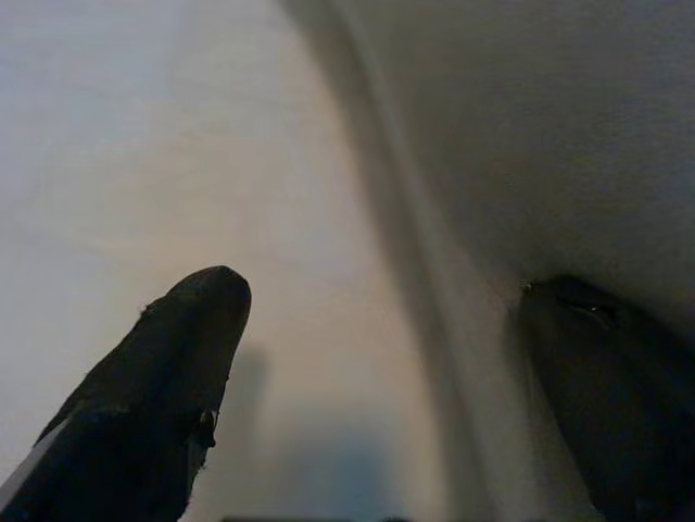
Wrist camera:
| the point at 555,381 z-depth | 8.4 centimetres |
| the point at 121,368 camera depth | 6.4 centimetres |
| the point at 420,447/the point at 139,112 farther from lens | the point at 139,112 |
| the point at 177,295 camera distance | 8.2 centimetres |
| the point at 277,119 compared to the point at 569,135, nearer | the point at 569,135 |
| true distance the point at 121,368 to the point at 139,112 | 21.0 centimetres |
